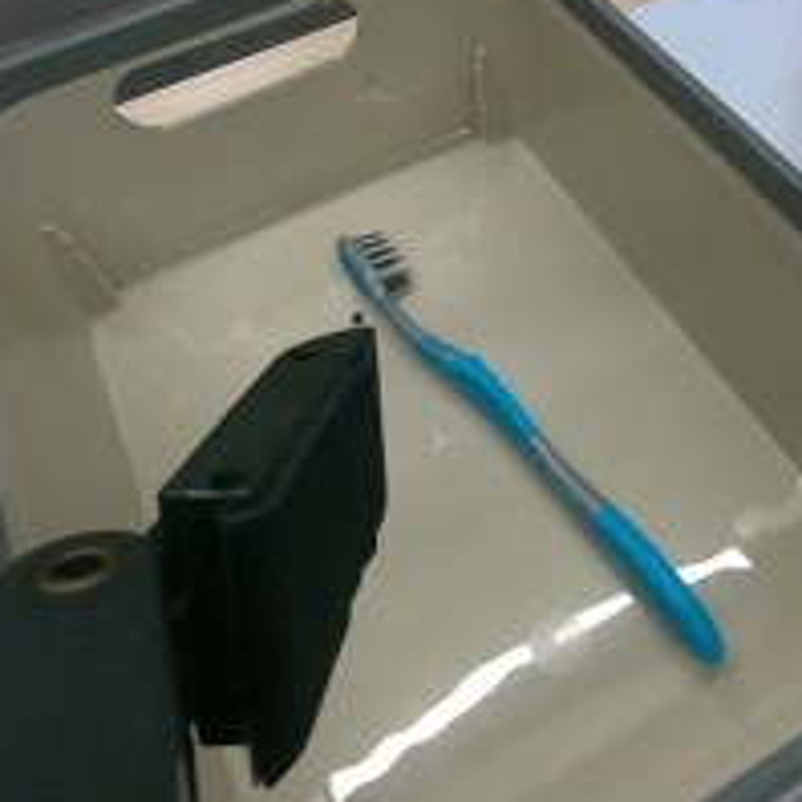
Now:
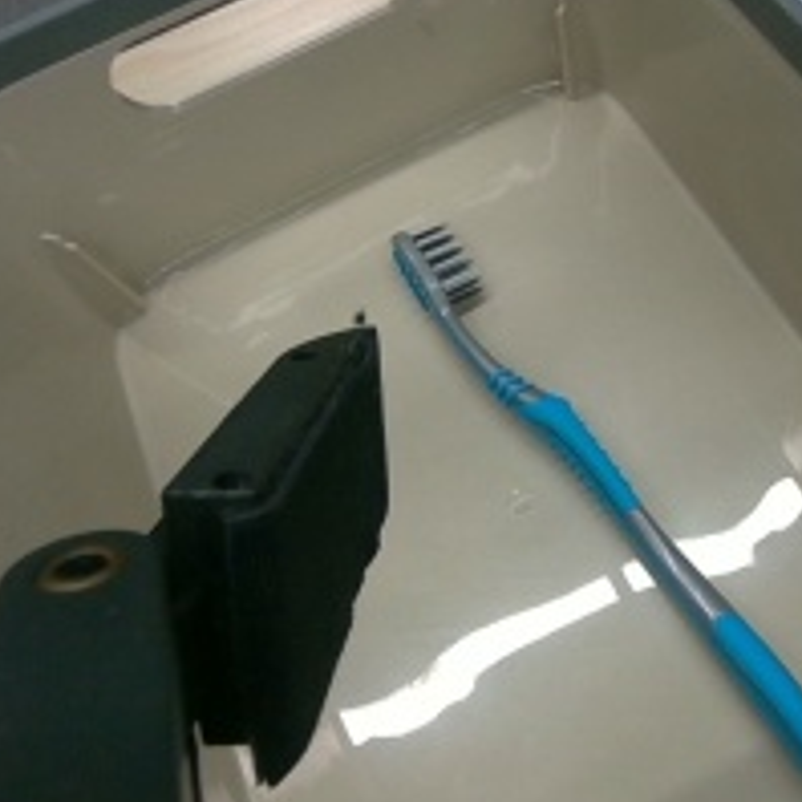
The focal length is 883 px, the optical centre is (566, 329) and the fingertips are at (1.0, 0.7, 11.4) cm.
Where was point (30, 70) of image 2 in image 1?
[50, 85]
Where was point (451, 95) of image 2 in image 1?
[388, 136]
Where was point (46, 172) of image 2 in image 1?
[52, 173]
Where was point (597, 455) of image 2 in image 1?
[504, 397]
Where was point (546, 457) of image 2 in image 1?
[461, 400]
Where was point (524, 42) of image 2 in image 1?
[448, 95]
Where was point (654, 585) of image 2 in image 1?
[548, 494]
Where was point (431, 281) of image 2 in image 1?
[369, 271]
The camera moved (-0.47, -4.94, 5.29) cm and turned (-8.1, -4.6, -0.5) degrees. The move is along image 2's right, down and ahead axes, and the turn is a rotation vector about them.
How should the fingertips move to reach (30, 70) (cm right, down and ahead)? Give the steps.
In image 1: (50, 85)
Lens distortion: small
With the camera's turn undone = (50, 85) rotated by (8.1, 4.6, 0.5) degrees = (121, -46)
Parallax in y = -46 - 70 = -116 px
Pixels from centre = -46 - 329 = -375 px
Depth = (focal length * move down - pixels from centre * move ahead) / parallax = (883 * (-4.94) - (-375) * 5.29) / (-116) = (-4362.02 - (-1983.75)) / (-116) = -2378.27 / (-116) = 20.5 cm
Right of the camera: about -12.6 cm
Down from the camera: about -6.1 cm
From the fingertips = (right, down, depth) - fingertips = (-12.6, -6.1, 20.5) - (1.0, 0.7, 11.4) = (-13.6, -6.8, 9.1) cm
Between the fingers? no
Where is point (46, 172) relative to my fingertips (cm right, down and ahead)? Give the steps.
In image 1: (52, 173)
Lens distortion: small
With the camera's turn undone = (52, 173) rotated by (8.1, 4.6, 0.5) degrees = (129, 45)
Parallax in y = 45 - 172 = -127 px
Pixels from centre = 45 - 329 = -284 px
Depth = (focal length * move down - pixels from centre * move ahead) / parallax = (883 * (-4.94) - (-284) * 5.29) / (-127) = (-4362.02 - (-1502.36)) / (-127) = -2859.66 / (-127) = 22.5 cm
Right of the camera: about -13.4 cm
Down from the camera: about -4.1 cm
From the fingertips = (right, down, depth) - fingertips = (-13.4, -4.1, 22.5) - (1.0, 0.7, 11.4) = (-14.4, -4.8, 11.1) cm
Between the fingers? no
